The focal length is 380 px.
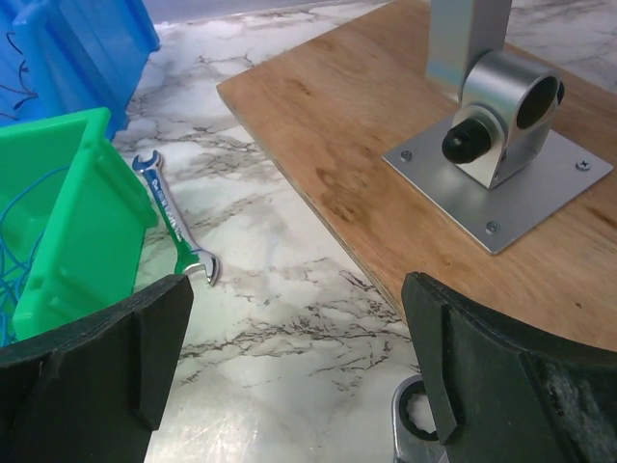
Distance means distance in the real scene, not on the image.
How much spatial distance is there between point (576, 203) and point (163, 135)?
31.9 centimetres

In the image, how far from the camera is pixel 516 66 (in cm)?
18.9

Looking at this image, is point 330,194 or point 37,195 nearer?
point 330,194

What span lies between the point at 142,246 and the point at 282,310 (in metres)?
0.118

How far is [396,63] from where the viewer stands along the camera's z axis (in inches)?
12.71

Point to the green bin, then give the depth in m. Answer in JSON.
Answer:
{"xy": [72, 222], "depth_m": 0.187}

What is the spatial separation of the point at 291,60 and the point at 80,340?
327mm

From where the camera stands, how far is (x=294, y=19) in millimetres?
421

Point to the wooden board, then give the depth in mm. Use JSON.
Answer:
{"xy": [366, 164], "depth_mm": 263}

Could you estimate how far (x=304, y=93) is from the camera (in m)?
0.320

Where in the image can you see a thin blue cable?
[18, 265]

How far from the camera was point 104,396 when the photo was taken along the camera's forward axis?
8.8 cm

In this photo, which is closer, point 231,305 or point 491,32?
point 491,32

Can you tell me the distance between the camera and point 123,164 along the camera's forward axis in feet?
0.773

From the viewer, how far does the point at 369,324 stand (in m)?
0.212

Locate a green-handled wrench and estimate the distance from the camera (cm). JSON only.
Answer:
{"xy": [174, 219], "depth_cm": 27.6}

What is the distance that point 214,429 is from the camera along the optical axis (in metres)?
0.193

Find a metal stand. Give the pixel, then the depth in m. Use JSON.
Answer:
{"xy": [502, 125], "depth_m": 0.195}

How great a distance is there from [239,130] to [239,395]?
216 mm

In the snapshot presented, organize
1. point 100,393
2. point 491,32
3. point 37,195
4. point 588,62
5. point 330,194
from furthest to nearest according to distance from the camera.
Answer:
1. point 588,62
2. point 37,195
3. point 330,194
4. point 491,32
5. point 100,393

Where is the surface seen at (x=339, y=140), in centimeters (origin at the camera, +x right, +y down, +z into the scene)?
(2.1, -6.9, 28.0)

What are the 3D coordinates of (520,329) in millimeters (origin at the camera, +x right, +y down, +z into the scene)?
(49, 22, 88)
